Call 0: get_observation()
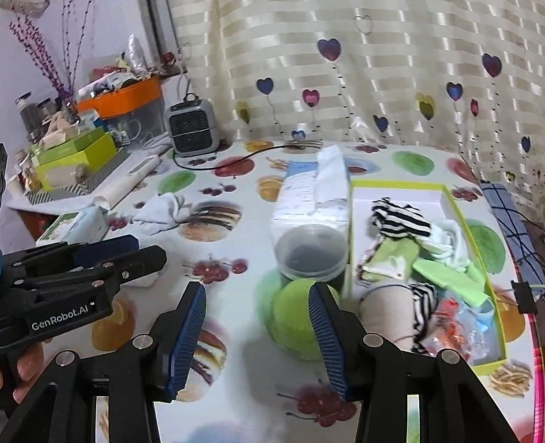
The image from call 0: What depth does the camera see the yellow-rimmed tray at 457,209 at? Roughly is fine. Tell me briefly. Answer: I'd say 30 centimetres.
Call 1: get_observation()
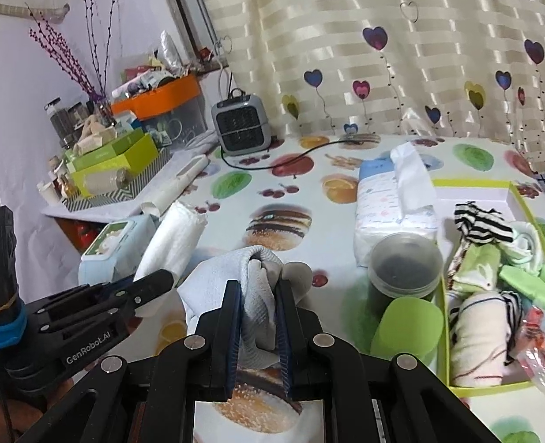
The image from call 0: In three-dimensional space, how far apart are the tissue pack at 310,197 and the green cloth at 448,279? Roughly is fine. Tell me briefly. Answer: Best guess: 17 centimetres.
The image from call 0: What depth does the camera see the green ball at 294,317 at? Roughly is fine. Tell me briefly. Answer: It's 19 centimetres away.
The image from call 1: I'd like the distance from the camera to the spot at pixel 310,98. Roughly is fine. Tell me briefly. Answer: It's roughly 64 centimetres from the lens.
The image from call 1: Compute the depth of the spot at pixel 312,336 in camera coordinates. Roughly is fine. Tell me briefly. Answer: Around 8 centimetres.
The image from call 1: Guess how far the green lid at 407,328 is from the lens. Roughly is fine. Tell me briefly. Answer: It's about 17 centimetres away.
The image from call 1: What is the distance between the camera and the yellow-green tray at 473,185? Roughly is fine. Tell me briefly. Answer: About 31 centimetres.
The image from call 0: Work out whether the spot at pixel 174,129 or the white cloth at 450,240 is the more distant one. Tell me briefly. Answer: The spot at pixel 174,129.
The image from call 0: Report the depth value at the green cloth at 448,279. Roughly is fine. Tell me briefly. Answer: 21 centimetres, roughly.
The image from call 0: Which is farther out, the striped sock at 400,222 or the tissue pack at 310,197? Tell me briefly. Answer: The tissue pack, it's more distant.
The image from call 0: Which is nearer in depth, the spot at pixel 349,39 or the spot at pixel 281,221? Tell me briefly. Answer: It's the spot at pixel 281,221.
